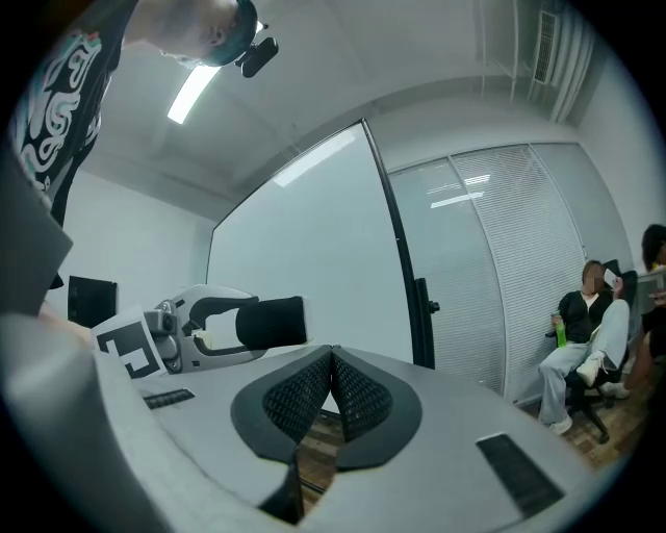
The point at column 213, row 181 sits 2037 mm from the camera.
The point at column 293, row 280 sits 441 mm from the camera.
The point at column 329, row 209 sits 423 mm from the camera.
